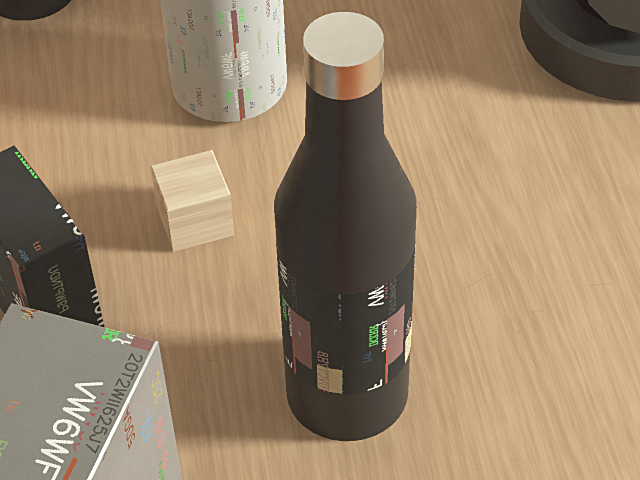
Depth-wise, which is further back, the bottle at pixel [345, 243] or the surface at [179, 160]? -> the surface at [179, 160]
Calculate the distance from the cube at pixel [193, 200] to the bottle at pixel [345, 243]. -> ~18.3 centimeters
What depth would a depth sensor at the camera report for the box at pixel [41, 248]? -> ~67.7 centimeters
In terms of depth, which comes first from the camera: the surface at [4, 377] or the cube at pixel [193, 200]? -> the surface at [4, 377]
